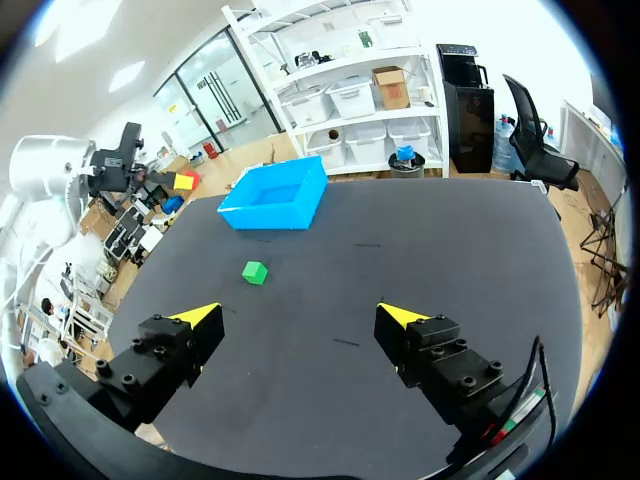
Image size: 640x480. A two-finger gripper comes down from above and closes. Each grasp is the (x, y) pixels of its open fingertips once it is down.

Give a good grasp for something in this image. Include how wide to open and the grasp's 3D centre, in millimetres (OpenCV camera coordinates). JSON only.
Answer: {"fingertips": [[251, 291], [267, 261]], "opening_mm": 64, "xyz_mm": [-88, 77, 371]}

